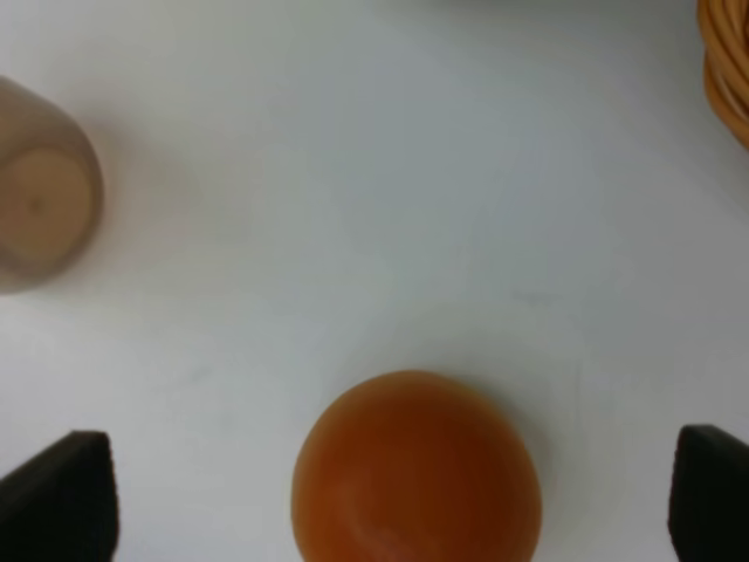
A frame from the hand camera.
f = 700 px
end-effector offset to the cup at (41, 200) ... Left by 96 millimetres, then up by 21 millimetres, then forward by 90 millimetres
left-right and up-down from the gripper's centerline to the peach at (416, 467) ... Right by 6 millimetres, then down by 33 millimetres
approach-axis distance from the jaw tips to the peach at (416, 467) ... 43 millimetres
